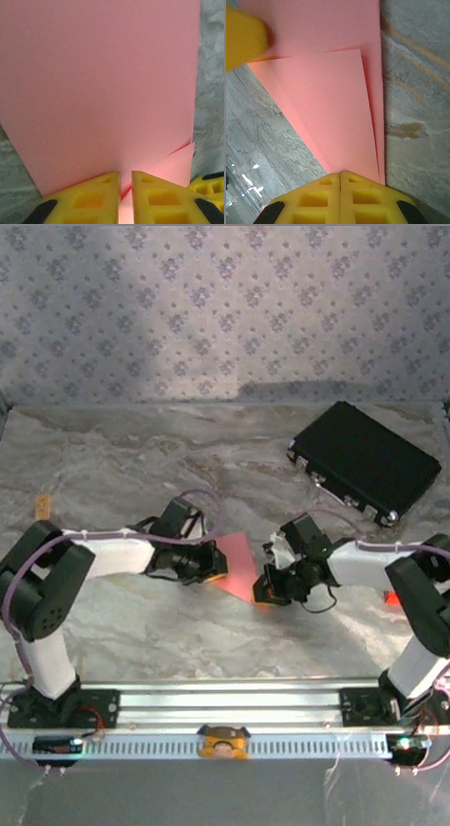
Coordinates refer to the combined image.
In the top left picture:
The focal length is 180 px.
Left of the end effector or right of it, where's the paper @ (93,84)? Pretty sure it's left.
